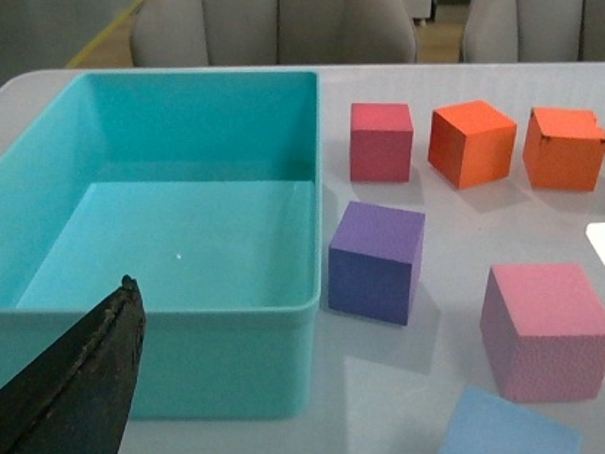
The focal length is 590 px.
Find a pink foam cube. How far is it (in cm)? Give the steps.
Pixel: (551, 335)
Edges: (548, 264), (548, 401)
Apparent size = 401 − 264 = 137 px
Real size ≈ 8.4 cm
Depth = focal length × real size ÷ apparent size = 590 × 8.4 ÷ 137 = 36.2 cm
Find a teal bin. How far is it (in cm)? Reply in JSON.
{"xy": [174, 182], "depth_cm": 58.6}
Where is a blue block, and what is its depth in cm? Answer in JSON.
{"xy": [501, 450], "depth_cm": 27.7}
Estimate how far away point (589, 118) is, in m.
0.566
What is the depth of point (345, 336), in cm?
41.6
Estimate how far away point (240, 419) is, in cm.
35.8
